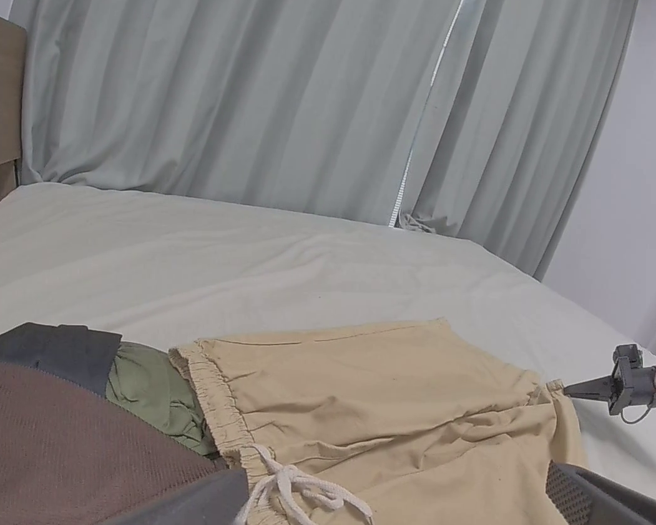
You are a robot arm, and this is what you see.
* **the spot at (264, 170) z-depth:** 47 in
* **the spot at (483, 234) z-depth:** 69 in
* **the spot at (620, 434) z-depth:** 13 in
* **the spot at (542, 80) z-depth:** 54 in
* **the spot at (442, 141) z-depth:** 55 in
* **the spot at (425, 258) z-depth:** 42 in
